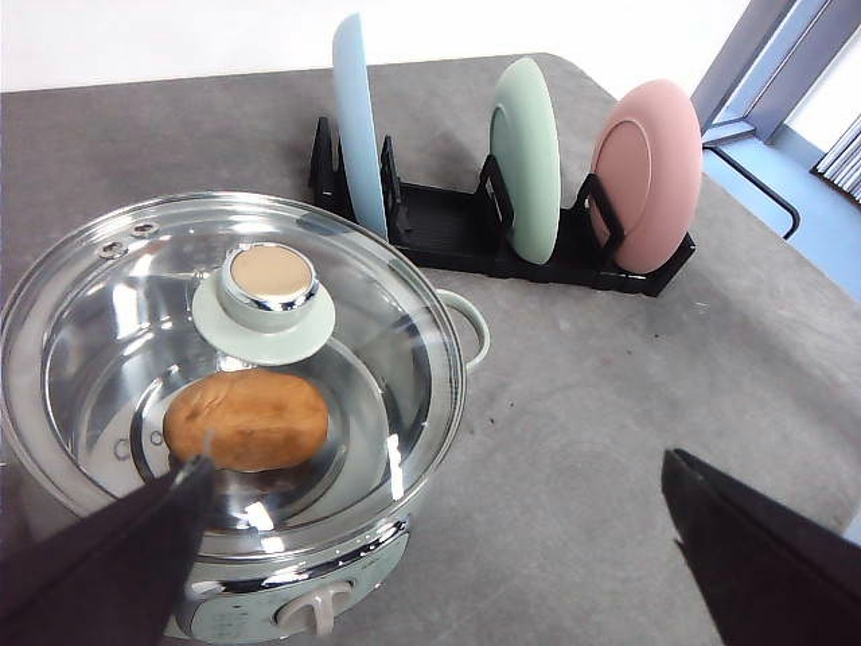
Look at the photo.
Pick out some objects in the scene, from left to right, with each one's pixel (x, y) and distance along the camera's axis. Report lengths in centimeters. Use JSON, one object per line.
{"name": "glass pot lid", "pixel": [143, 303], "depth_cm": 38.0}
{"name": "blue plate", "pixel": [357, 132], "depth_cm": 49.1}
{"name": "black dish rack", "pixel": [432, 226], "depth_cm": 67.2}
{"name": "green plate", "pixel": [523, 141], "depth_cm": 52.5}
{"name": "pink plate", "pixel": [647, 158], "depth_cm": 59.5}

